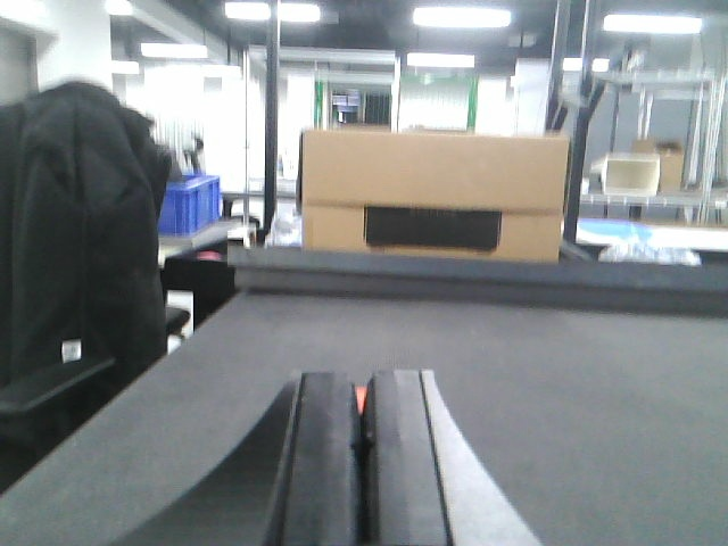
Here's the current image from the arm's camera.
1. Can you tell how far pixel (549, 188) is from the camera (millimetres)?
~960 mm.
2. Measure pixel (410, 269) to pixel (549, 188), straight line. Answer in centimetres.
~27.5 cm.
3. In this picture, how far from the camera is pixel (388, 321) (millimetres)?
~846 mm.
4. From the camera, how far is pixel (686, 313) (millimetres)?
~939 mm.
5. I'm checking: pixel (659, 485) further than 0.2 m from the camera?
Yes.
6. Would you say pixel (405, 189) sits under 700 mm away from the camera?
No.
